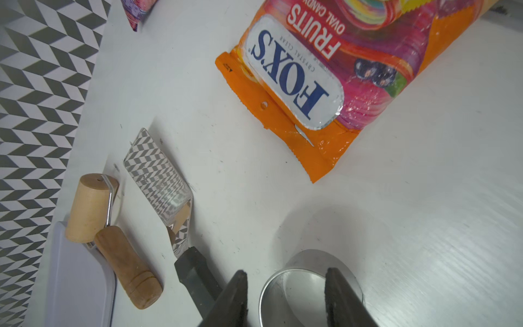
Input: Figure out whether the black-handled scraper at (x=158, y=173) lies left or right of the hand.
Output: Left.
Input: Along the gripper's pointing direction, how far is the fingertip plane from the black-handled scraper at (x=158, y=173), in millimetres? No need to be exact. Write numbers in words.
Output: One hundred twenty-two millimetres.
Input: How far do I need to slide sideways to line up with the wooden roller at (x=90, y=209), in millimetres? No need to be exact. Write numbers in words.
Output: Left two hundred fifty millimetres.
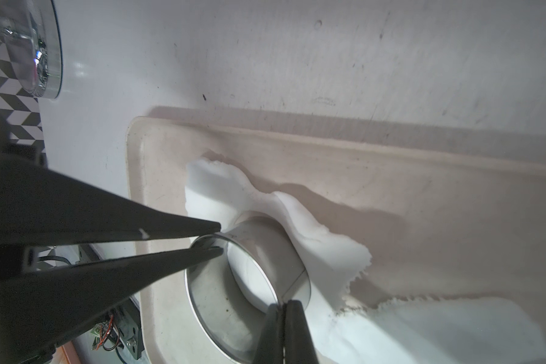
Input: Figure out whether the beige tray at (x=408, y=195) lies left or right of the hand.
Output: Right.
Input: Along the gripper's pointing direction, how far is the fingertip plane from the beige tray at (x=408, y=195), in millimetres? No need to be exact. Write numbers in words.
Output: Fifteen millimetres.
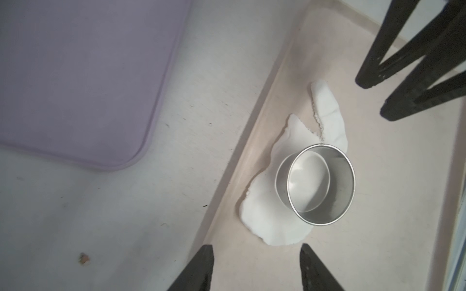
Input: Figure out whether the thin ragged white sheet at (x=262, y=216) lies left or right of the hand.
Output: Right.
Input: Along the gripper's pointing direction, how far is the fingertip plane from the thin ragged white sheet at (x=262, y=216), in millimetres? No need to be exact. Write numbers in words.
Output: Sixty-seven millimetres.
